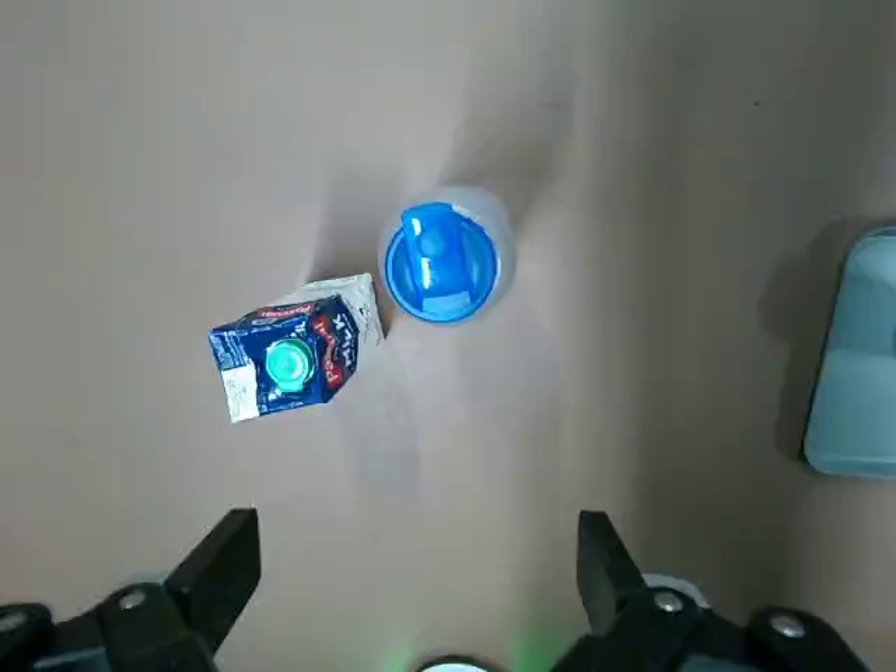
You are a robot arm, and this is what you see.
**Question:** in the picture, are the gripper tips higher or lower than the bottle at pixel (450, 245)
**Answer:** The gripper tips are lower in the picture.

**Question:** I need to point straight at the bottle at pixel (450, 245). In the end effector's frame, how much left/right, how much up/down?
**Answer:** Go 0.2 in right and 3.4 in up.

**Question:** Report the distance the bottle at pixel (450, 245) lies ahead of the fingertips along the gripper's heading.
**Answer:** Around 5.7 in forward.

